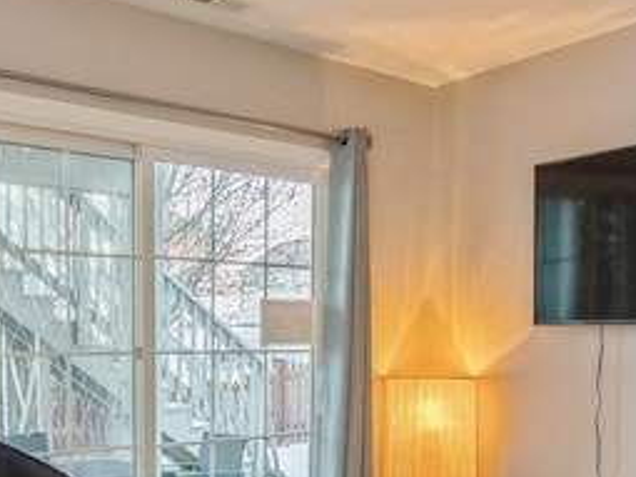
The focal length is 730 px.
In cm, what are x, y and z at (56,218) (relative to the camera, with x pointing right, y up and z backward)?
(-102, 7, -277)

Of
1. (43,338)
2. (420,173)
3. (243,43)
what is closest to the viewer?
(43,338)

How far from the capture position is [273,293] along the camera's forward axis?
3.41m

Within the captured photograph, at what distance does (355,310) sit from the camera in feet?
11.2

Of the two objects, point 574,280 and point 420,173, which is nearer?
point 574,280

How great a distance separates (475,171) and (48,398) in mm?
2369

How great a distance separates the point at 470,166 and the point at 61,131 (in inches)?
82.0

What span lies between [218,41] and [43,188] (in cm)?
101

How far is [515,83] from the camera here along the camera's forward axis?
3745 mm

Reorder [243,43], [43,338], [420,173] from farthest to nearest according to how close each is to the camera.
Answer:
1. [420,173]
2. [243,43]
3. [43,338]

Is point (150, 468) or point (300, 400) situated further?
point (300, 400)

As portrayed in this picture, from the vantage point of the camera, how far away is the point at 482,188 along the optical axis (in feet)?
12.6

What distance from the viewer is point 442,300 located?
393cm

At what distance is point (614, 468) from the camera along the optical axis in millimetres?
3205

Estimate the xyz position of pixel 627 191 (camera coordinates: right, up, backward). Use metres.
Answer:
(1.26, 0.18, -3.18)

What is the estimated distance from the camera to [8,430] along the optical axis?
2597 mm

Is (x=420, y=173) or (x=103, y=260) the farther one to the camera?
(x=420, y=173)

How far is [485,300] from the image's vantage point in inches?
148

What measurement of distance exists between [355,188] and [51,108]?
55.6 inches

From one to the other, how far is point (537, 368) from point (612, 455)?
49cm

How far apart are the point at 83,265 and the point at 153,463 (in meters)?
0.87

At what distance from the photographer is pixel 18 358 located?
2.64m

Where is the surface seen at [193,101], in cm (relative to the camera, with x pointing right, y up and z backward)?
(-54, 57, -310)
